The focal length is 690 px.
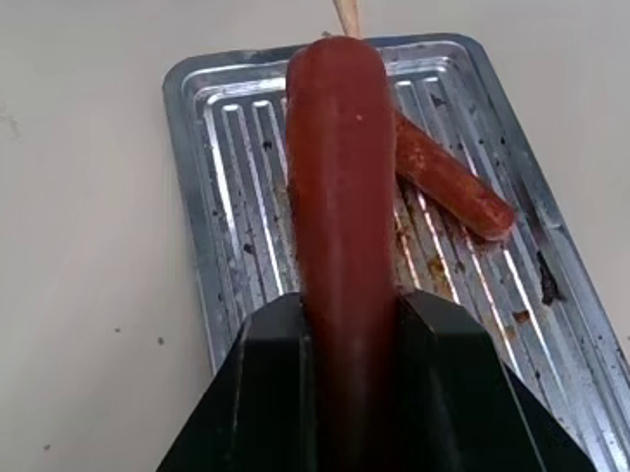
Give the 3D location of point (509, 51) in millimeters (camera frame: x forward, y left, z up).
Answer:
(306, -86, 82)

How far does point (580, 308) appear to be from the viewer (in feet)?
0.801

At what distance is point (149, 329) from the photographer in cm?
24.8

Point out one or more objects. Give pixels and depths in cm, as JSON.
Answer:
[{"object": "sausage", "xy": [347, 211], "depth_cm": 9.2}]

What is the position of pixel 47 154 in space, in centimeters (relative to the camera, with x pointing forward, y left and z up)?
(28.1, 10.9, 3.3)

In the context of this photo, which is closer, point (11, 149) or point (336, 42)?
point (336, 42)

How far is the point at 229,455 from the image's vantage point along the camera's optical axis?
0.063m

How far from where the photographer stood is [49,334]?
24.8 centimetres

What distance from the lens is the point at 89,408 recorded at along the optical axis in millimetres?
236

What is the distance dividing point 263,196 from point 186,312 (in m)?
0.054

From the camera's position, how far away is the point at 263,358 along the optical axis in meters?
0.074

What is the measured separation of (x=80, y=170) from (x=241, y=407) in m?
0.232

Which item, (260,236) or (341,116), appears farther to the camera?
(260,236)

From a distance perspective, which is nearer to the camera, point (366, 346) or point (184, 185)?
point (366, 346)

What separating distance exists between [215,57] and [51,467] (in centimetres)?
17.0

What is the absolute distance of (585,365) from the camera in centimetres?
23.6

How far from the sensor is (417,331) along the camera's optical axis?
8.1 centimetres

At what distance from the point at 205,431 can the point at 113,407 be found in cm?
18.3
